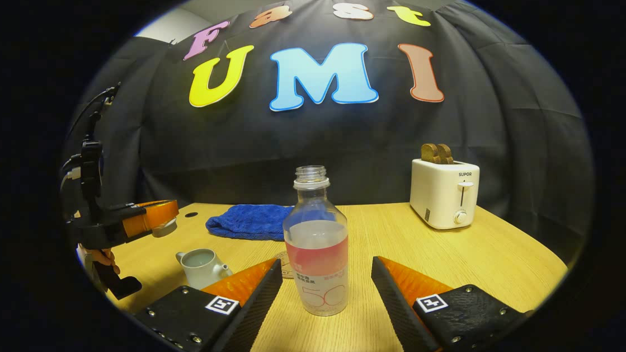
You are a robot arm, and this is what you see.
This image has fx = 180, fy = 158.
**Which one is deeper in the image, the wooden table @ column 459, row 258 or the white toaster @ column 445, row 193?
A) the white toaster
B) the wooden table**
A)

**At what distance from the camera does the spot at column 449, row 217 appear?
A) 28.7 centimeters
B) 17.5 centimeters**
A)

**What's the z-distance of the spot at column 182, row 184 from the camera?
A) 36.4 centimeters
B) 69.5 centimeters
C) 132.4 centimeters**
B)

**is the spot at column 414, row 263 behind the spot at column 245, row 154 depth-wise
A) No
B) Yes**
A)

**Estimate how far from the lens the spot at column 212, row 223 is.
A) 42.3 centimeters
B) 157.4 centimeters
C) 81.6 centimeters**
A)

